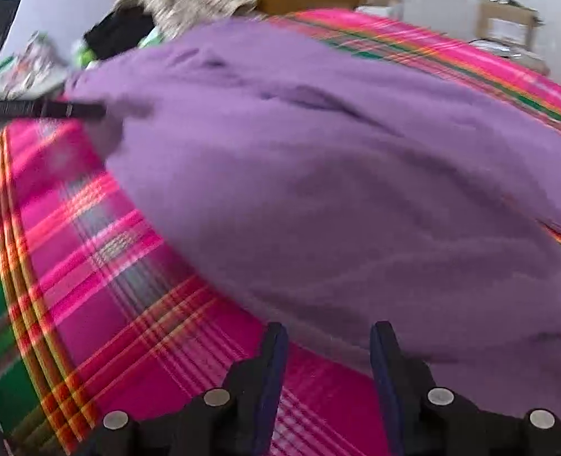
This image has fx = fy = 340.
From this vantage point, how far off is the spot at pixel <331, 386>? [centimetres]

13.2 centimetres

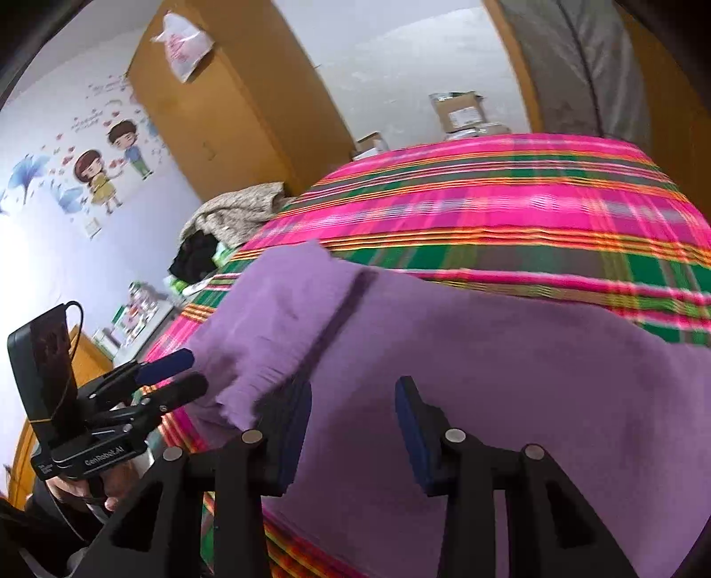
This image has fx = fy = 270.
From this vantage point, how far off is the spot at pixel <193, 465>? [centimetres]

6.3 centimetres

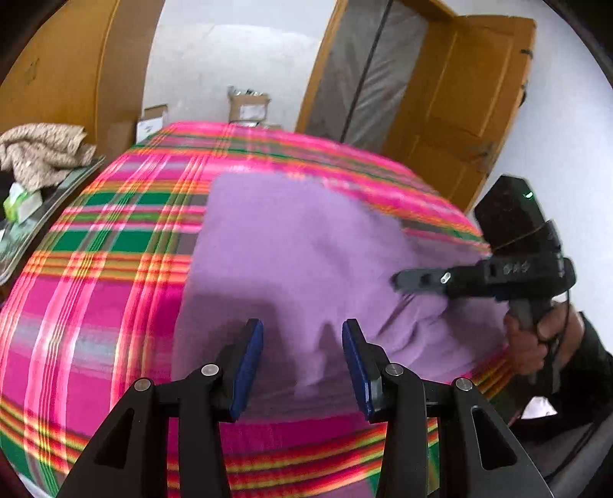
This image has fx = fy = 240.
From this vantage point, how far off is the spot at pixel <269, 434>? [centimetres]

9.9 centimetres

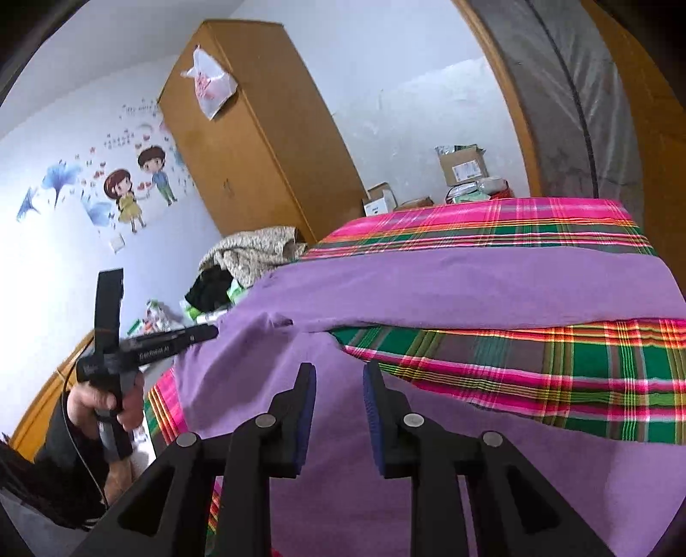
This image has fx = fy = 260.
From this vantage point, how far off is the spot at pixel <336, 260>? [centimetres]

49.2 centimetres

